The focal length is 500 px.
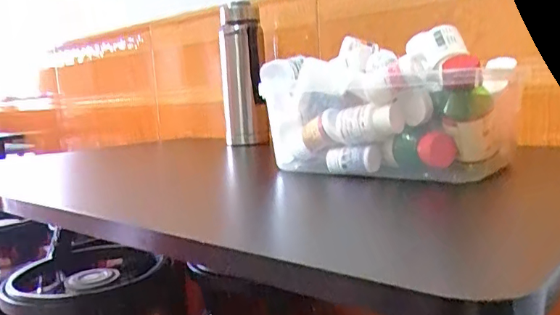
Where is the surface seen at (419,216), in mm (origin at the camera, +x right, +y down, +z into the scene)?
(129, 55, 459)

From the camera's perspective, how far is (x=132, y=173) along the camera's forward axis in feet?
3.39

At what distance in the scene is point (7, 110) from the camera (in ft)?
6.42

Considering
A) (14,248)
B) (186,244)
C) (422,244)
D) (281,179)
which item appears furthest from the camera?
(14,248)

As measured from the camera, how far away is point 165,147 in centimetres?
98.2

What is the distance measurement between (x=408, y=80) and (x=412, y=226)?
14.5cm

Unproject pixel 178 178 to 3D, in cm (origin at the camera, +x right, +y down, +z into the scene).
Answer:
(-22.3, 4.6, 109.6)

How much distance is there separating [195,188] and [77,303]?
519mm

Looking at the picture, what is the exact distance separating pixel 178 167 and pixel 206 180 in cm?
10.3

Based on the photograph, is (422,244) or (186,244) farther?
(422,244)

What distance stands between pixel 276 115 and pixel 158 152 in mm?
513

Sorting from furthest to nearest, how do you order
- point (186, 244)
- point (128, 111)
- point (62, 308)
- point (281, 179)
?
point (128, 111), point (62, 308), point (281, 179), point (186, 244)

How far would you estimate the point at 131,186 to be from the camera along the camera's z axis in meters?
1.07

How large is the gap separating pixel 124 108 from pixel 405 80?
105.6cm

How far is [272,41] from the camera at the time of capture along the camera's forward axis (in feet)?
2.95

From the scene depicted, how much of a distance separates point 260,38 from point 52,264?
1.686ft

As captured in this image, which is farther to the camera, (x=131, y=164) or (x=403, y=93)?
(x=131, y=164)

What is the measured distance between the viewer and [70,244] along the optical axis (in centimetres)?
79.6

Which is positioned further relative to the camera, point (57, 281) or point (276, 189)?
point (57, 281)

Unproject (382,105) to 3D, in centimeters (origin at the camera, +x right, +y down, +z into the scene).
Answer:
(8.9, -4.5, 43.3)

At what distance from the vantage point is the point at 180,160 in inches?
41.21

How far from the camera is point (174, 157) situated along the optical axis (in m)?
1.03

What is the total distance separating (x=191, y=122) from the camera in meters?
1.25
